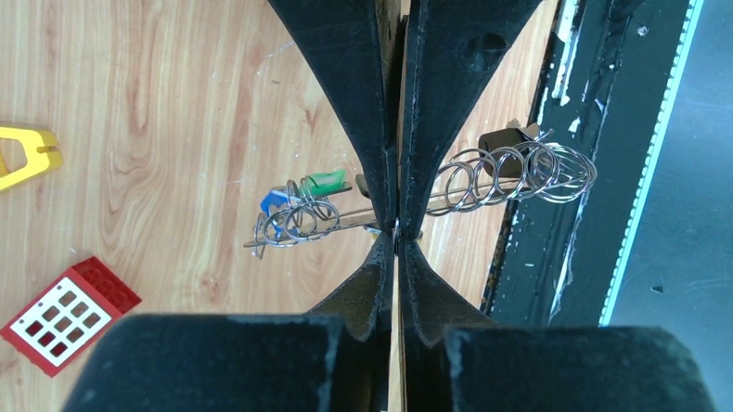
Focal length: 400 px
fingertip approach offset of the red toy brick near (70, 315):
2.4 inches
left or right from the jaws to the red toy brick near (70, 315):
left
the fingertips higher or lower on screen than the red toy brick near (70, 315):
higher
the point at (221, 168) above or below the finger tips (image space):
above
